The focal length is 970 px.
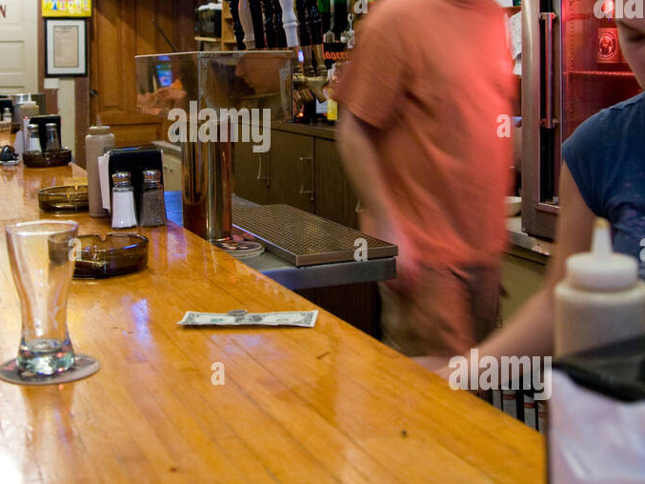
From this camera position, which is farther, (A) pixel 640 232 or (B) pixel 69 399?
(A) pixel 640 232

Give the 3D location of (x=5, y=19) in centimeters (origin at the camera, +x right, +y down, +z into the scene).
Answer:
(-265, -186, 782)

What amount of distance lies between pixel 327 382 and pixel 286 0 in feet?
5.72

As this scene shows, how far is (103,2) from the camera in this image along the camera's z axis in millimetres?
7997

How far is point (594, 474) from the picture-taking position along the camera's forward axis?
0.65m

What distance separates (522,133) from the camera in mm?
3607

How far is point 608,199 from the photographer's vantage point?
5.12ft

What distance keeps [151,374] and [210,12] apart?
18.9 feet

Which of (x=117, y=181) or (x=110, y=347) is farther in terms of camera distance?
(x=117, y=181)

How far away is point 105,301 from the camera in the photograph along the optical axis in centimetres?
175

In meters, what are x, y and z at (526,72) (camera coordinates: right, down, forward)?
(0.72, -0.60, 3.51)

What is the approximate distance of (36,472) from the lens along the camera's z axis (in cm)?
103

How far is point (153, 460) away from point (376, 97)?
1.45 metres

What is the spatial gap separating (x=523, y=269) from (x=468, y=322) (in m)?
1.35

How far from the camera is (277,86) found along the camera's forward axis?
2.40 m

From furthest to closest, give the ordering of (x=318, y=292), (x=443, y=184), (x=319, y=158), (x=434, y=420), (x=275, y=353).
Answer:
(x=319, y=158) > (x=318, y=292) > (x=443, y=184) > (x=275, y=353) > (x=434, y=420)

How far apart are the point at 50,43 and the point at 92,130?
18.6ft

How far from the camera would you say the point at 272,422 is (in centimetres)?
119

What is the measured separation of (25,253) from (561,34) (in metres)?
2.61

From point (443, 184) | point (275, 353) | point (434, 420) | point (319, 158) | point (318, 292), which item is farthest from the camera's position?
point (319, 158)

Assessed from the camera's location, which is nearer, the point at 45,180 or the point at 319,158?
the point at 45,180

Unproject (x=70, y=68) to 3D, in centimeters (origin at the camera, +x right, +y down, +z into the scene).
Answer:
(-214, -147, 801)

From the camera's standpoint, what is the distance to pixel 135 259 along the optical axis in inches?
77.7
